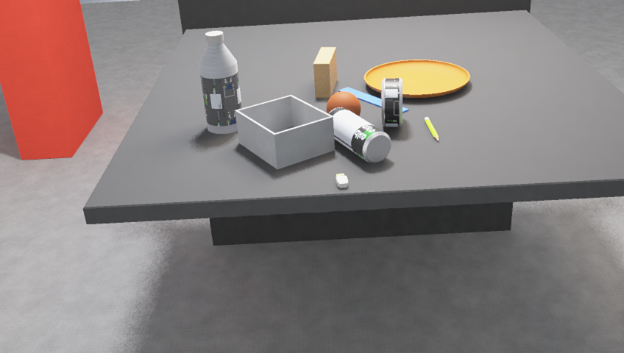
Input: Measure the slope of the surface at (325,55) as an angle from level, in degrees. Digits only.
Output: 0
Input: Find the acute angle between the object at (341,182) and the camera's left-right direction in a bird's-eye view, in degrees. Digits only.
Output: 83
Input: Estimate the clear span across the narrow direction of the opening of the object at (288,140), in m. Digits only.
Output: 0.105
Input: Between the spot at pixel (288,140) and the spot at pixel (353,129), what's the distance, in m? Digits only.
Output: 0.106
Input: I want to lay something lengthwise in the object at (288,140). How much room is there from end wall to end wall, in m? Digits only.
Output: 0.125
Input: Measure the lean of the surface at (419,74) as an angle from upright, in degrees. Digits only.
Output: 89
